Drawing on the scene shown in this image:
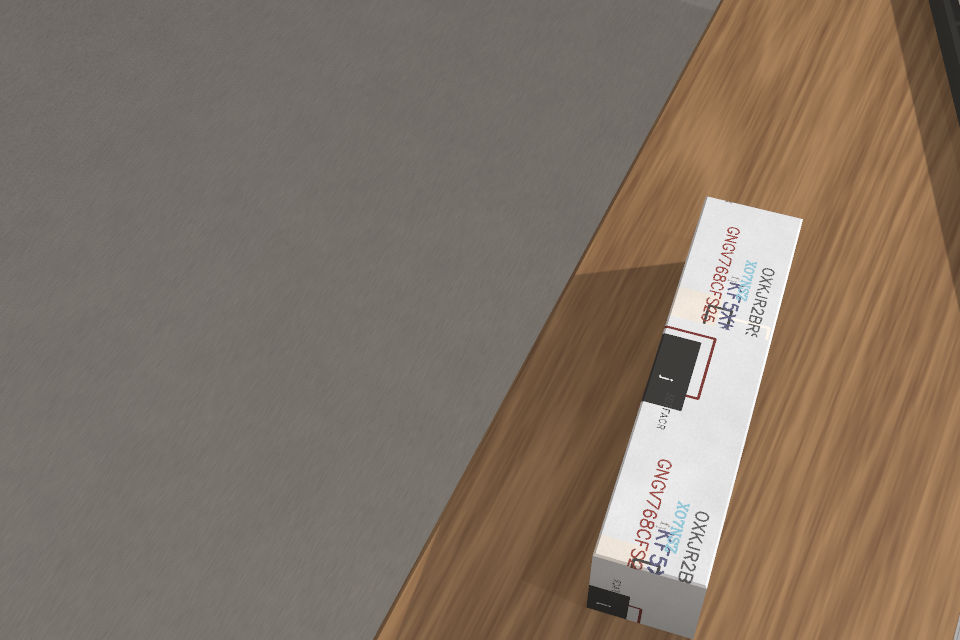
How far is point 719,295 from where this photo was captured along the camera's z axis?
563mm

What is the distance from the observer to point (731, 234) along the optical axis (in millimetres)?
581

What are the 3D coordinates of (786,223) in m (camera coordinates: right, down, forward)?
(0.125, -0.039, 0.584)

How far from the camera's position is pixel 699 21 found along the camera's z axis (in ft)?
6.816

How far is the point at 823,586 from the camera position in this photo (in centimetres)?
53.7

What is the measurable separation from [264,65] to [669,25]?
584 millimetres

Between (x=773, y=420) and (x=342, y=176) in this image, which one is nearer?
(x=773, y=420)

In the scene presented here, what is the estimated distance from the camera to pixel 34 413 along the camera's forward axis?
66.50 inches

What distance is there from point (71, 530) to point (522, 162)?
2.461 feet

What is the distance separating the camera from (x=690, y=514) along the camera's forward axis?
50.6cm

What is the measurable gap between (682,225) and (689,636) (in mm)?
197

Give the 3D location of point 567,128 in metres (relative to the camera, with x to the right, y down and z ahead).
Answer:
(0.119, -0.261, 1.954)

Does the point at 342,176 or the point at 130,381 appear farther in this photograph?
the point at 342,176

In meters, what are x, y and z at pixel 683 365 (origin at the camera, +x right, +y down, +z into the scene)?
(0.077, 0.017, 0.543)

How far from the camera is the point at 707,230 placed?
583 mm

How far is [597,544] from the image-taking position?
0.500 m

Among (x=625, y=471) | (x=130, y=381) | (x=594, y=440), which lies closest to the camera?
(x=625, y=471)

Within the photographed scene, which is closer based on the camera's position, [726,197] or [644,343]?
[644,343]

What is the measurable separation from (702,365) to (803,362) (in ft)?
0.240

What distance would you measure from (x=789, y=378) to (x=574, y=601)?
5.35 inches

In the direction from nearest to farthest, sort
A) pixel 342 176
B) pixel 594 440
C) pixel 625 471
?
pixel 625 471 < pixel 594 440 < pixel 342 176

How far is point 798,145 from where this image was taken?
0.669 metres

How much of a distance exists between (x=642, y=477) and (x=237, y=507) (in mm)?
1157
